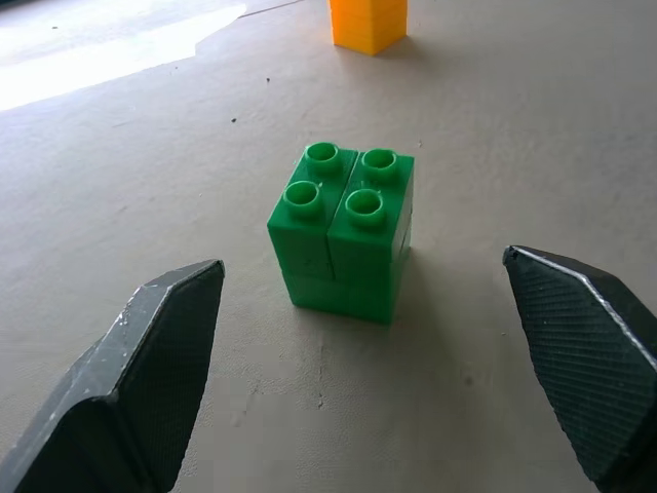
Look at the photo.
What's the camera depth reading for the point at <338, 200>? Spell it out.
One hundred seven millimetres
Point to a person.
Not in this picture
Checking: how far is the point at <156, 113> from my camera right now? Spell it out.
Two hundred twenty-two millimetres
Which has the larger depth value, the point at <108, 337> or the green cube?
The green cube
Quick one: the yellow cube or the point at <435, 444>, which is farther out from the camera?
The yellow cube
